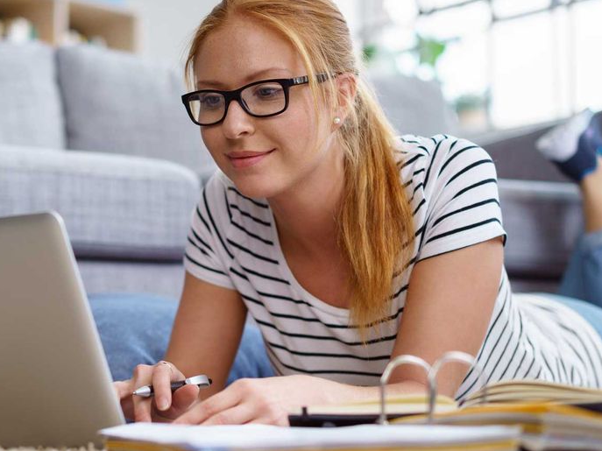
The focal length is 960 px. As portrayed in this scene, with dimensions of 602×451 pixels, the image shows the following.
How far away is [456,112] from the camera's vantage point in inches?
165

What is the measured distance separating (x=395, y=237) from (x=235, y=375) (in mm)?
449

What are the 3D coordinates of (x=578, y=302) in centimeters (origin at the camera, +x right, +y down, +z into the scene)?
(52, 15, 185)

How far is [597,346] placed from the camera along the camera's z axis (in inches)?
63.9

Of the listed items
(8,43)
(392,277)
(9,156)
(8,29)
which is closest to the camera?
(392,277)

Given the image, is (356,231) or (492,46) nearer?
(356,231)

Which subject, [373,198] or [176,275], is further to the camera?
[176,275]

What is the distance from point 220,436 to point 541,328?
1073 mm

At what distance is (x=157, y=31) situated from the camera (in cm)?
505

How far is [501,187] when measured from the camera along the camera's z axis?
2.24 meters

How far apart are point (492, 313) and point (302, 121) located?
1.05ft

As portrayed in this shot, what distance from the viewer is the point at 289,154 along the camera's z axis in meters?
1.11

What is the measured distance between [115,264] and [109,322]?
0.52 m

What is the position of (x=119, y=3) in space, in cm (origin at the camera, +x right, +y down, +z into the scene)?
(-89, -108, 463)

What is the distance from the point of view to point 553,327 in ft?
5.22

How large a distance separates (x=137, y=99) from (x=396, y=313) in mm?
1685

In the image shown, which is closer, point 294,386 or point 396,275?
point 294,386

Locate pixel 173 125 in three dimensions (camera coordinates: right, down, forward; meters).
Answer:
(-0.37, -0.29, 2.74)

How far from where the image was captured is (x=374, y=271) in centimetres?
116

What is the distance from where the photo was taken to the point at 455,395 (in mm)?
1107

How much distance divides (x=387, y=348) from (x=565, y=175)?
1.28m

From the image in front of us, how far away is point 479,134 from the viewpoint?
3.94m

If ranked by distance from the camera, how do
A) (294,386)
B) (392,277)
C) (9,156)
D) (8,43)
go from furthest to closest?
(8,43)
(9,156)
(392,277)
(294,386)
